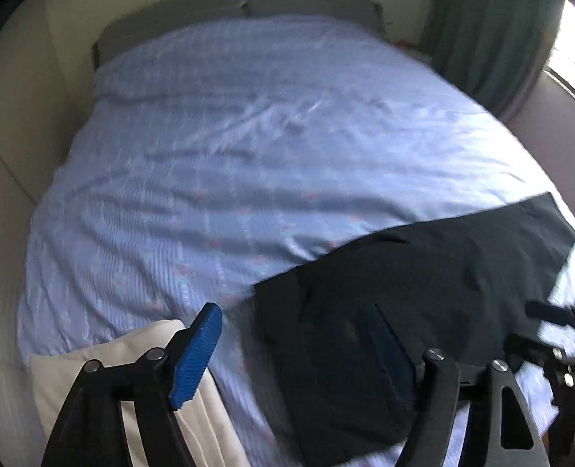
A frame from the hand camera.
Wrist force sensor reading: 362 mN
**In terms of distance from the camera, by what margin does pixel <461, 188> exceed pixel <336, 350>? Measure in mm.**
152mm

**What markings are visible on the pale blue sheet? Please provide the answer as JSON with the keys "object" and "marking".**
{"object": "pale blue sheet", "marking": "faint, scattered pinkish marks"}

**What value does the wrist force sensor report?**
The wrist force sensor reports 362 mN.

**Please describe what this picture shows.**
The picture shows a bed with a pale blue sheet, a rumpled dark grey piece of fabric lying on it, a beige piece of fabric at the lower left, and black gripper parts in the foreground.

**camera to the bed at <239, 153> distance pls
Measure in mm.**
400mm

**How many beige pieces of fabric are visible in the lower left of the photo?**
There is one beige piece of fabric in the lower left.

